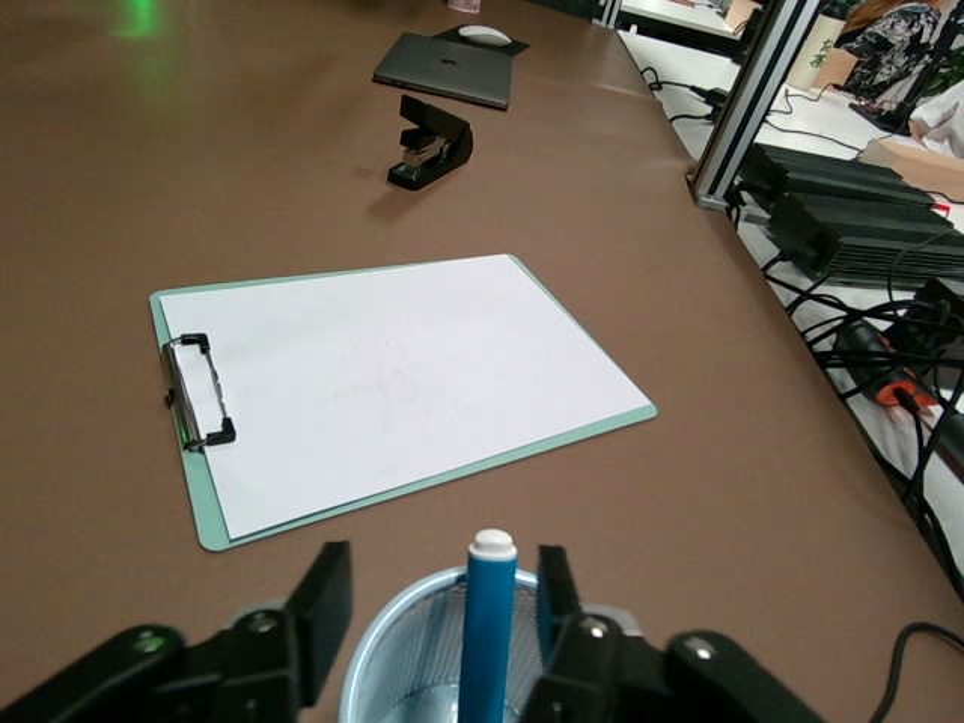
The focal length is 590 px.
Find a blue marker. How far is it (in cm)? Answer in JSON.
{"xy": [490, 580], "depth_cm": 17.0}
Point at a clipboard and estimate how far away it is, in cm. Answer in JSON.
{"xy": [350, 390], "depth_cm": 38.0}
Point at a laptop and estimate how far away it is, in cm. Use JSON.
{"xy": [424, 64], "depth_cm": 95.9}
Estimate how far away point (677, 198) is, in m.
0.769
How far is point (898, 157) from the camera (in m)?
1.041
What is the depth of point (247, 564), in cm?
28.2
